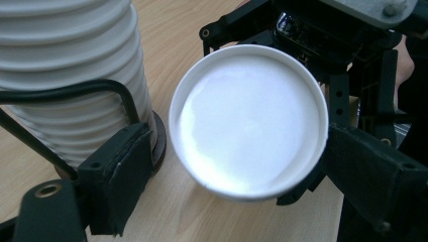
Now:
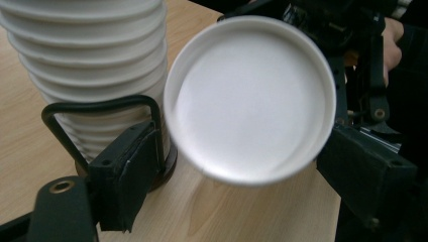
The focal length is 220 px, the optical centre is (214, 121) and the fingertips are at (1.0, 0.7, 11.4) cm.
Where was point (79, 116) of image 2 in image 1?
[33, 107]
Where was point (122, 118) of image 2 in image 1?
[88, 107]
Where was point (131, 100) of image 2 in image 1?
[95, 85]
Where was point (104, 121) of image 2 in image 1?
[66, 112]
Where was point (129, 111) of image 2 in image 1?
[95, 99]
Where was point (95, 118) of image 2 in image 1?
[53, 109]
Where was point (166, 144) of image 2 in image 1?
[152, 135]
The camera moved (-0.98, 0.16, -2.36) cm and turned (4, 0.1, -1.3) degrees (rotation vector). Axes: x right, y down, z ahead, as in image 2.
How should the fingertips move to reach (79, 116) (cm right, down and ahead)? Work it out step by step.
In image 1: (33, 107)
Lens distortion: small
With the camera's turn undone = (33, 107) rotated by (-4, -0.1, 1.3) degrees = (33, 118)
Disparity in x = 33 - 79 = -46 px
Pixels from centre = 33 - 214 = -181 px
Depth = (focal length × move right - pixels from centre × move ahead) / disparity = (220 × (-0.98) - (-181) × (-2.36)) / (-46) = (-215.6 - 427.16) / (-46) = -642.76 / (-46) = 14.0 cm
Right of the camera = (x - centre x) × depth / focal length = (79 - 214) × 14.0 / 220 = -8.6 cm
Down from the camera = (y - centre y) × depth / focal length = (116 - 121) × 14.0 / 220 = -0.3 cm
Offset = (right, down, depth) - fingertips = (-8.6, -0.3, 14.0) - (1.0, 0.7, 11.4) = (-9.6, -1.0, 2.6) cm
Would closing now pinch that exact spot? no
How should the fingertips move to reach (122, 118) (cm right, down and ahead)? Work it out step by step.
In image 1: (88, 107)
Lens distortion: small
With the camera's turn undone = (88, 107) rotated by (-4, -0.1, 1.3) degrees = (88, 120)
Disparity in x = 88 - 122 = -34 px
Pixels from centre = 88 - 214 = -126 px
Depth = (focal length × move right - pixels from centre × move ahead) / disparity = (220 × (-0.98) - (-126) × (-2.36)) / (-34) = (-215.6 - 297.36) / (-34) = -512.96 / (-34) = 15.1 cm
Right of the camera = (x - centre x) × depth / focal length = (122 - 214) × 15.1 / 220 = -6.3 cm
Down from the camera = (y - centre y) × depth / focal length = (118 - 121) × 15.1 / 220 = -0.2 cm
Offset = (right, down, depth) - fingertips = (-6.3, -0.2, 15.1) - (1.0, 0.7, 11.4) = (-7.3, -0.9, 3.7) cm
Would closing now pinch that exact spot? no
